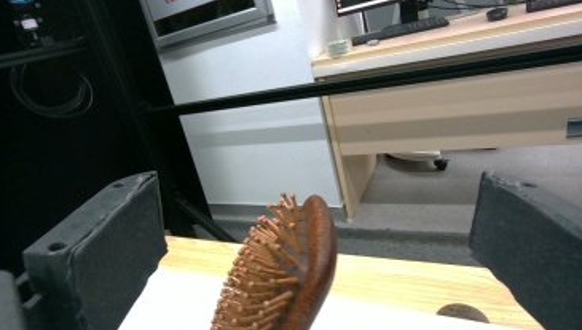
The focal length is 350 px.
Seen from the camera, the spot at pixel 152,243 lies at a depth of 9 cm.
From where the picture was taken, the spot at pixel 136,125 is about 140 cm away.
Measured from the camera, the spot at pixel 173,193 is 155 cm away.
The range from the camera to the spot at pixel 458,185 is 164 cm.
